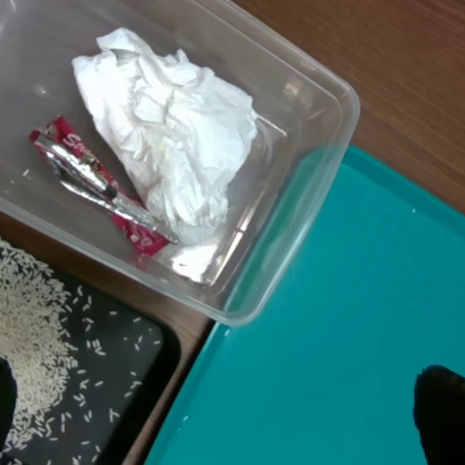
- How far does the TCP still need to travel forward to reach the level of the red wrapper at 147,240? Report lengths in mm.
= 233
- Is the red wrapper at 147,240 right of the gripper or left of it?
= left
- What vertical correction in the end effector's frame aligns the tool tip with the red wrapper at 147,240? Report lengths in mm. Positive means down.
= 83
